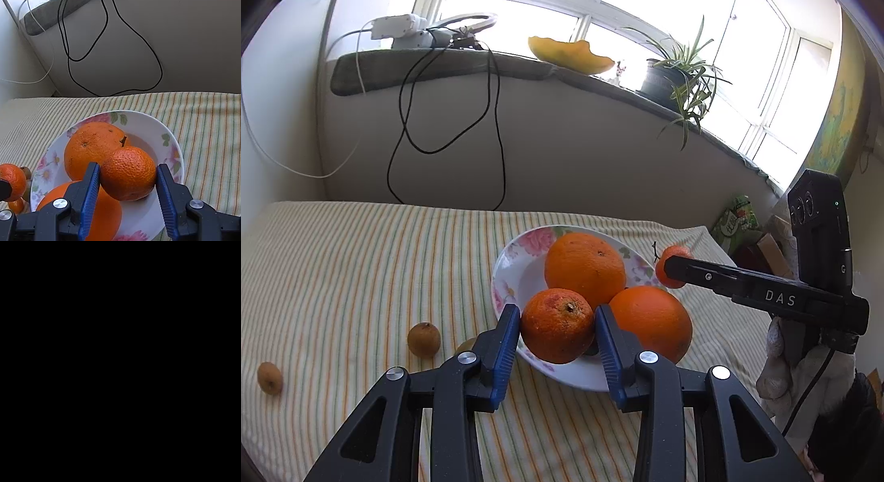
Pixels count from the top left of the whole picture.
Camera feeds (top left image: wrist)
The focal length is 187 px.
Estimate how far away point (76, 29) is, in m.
0.45
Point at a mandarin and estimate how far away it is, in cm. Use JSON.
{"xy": [128, 173], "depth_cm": 10.3}
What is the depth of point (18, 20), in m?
0.49
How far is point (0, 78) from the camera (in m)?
0.48
